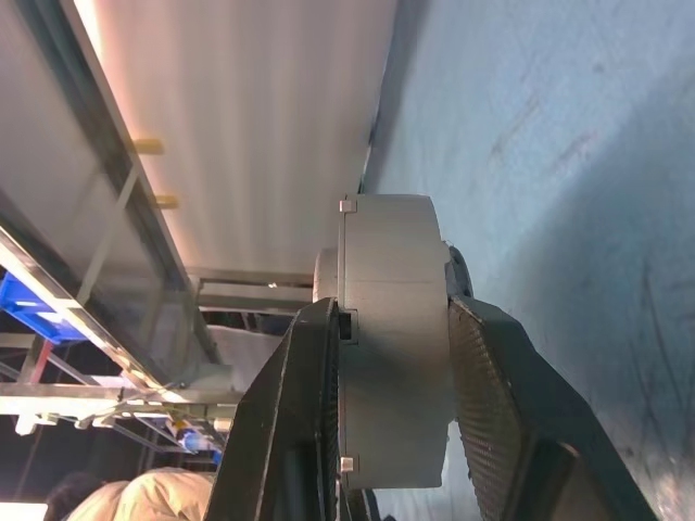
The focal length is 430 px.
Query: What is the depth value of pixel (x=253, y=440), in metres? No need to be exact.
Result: Around 0.06m.
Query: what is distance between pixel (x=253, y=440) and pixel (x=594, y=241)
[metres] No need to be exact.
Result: About 0.13m.
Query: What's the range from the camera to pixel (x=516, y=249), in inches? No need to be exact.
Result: That's 8in.
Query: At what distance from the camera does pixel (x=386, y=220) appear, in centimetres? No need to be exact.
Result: I'd say 11cm.
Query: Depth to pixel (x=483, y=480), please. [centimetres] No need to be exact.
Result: Estimated at 7cm.
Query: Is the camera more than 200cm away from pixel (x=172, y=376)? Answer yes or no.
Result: No
